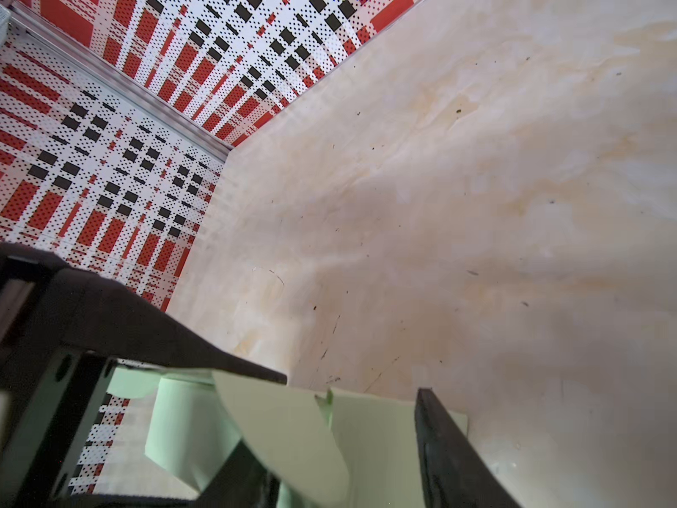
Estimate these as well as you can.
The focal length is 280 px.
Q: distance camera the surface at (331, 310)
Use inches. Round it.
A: 10
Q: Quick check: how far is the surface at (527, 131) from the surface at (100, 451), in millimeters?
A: 799
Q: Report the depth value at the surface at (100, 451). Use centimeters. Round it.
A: 56
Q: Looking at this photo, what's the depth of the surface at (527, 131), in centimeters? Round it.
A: 19
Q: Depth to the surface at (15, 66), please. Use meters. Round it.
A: 0.53
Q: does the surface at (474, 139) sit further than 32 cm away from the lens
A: no
